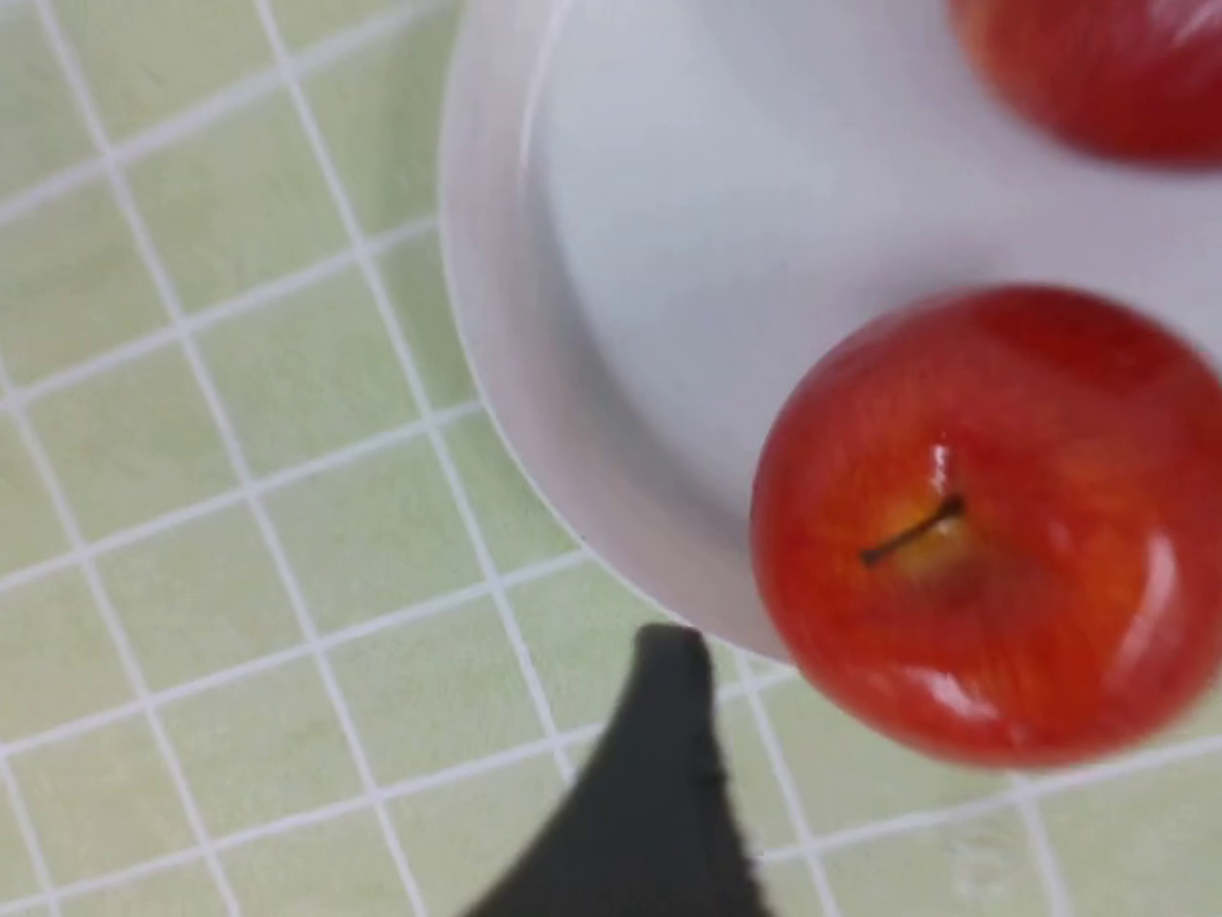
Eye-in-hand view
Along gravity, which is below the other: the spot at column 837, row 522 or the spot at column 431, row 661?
spot at column 431, row 661
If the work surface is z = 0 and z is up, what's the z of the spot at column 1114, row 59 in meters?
0.063
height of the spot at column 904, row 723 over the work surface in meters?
0.067
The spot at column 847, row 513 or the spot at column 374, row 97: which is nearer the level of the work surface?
spot at column 374, row 97
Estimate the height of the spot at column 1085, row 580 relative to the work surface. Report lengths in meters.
0.073
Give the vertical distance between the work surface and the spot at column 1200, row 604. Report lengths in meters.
0.072
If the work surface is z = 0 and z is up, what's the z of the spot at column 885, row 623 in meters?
0.067
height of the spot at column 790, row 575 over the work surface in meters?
0.060
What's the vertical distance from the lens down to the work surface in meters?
0.247
